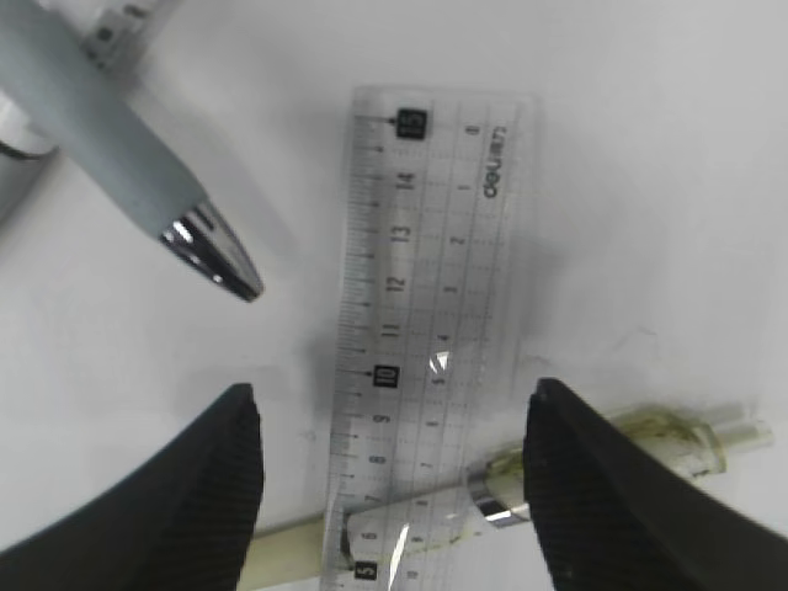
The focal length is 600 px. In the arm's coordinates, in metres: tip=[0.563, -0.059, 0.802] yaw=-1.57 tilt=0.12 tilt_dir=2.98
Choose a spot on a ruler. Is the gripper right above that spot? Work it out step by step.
Ruler: at (425, 334)
Spot straight below the gripper: (390, 376)
Error right in the image: about 0.007 m
Error up in the image: about 0.010 m
Image right, in the arm's axes = (cos(yaw), sin(yaw)) = (cos(-1.57), sin(-1.57)) = (0.001, -1.000)
Image up, in the arm's axes = (-sin(yaw), cos(yaw)) = (1.000, 0.001)
Move = error right * image right + error up * image up = 0.007 * (0.001, -1.000) + 0.010 * (1.000, 0.001) = (0.010, -0.007) m
Goal = tip + move = (0.563, -0.059) + (0.010, -0.007) = (0.573, -0.066) m
Distance to move = sqrt(0.010^2 + (-0.007)^2) = 0.012 m
Lined up (within 0.02 m)? 0.012 < 0.02, so yes
